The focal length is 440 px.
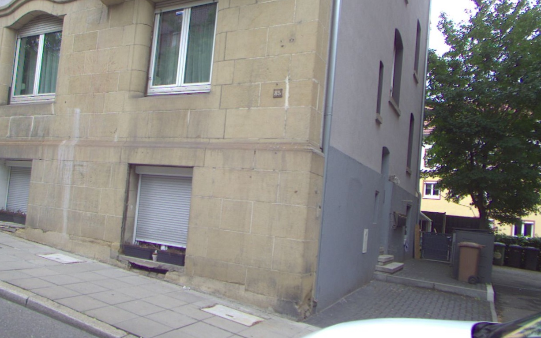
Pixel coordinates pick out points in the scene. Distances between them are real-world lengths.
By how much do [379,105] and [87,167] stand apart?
269 inches

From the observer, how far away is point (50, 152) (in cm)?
848

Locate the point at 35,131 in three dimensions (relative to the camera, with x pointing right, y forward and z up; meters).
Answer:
(-5.04, 8.87, 0.79)

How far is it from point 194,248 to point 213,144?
1636mm

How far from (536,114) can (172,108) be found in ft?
53.8

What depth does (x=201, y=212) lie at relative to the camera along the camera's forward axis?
6.85 m

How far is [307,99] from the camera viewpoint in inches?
253

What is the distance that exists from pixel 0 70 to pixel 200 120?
5.92 m

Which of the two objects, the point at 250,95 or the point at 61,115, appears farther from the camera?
the point at 61,115

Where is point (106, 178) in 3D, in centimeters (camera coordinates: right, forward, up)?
(-305, 778, -17)

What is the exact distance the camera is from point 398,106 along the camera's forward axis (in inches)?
509

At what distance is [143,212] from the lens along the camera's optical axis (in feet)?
25.4

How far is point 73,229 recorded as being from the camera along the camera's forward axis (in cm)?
798

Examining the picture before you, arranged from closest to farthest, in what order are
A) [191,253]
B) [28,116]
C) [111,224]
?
[191,253] < [111,224] < [28,116]

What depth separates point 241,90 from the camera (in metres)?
6.94

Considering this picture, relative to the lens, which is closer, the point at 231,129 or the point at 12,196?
the point at 231,129

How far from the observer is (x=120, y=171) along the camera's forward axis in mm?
7644

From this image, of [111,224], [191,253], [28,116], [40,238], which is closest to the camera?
[191,253]

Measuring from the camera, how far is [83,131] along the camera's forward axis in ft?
27.2

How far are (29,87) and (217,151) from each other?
6040 millimetres

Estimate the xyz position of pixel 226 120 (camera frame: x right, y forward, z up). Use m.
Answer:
(-0.72, 6.96, 0.75)

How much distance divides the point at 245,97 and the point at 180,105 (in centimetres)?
125

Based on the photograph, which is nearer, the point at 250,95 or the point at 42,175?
the point at 250,95
